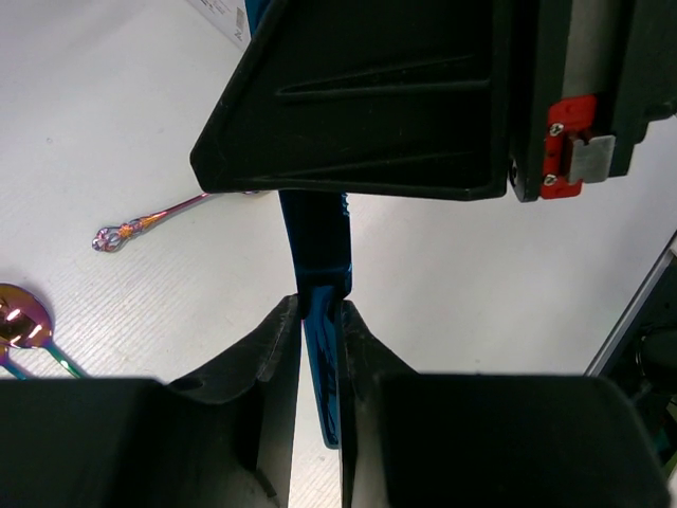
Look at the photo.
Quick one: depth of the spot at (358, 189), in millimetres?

Around 102 millimetres.

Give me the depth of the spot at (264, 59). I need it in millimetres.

That's 92 millimetres.

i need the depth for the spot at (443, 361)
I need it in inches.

About 14.3 inches from the camera.

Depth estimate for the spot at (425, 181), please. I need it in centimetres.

That's 9.4 centimetres.

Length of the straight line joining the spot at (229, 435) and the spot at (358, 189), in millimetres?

Somewhere around 68 millimetres.

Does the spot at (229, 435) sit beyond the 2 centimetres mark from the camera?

yep

